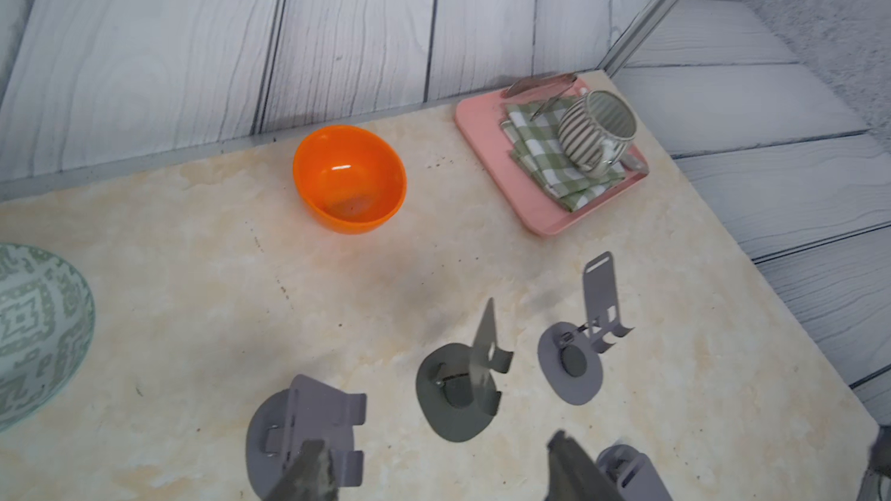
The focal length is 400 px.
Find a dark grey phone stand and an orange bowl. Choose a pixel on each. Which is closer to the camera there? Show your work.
Dark grey phone stand: pixel (311, 410), depth ≈ 25.5 cm
Orange bowl: pixel (347, 166), depth ≈ 42.3 cm
Compare the depths: 25.5 < 42.3
Closer to the camera: dark grey phone stand
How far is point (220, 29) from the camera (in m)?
0.335
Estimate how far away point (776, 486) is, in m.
0.484
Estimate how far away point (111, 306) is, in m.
0.318
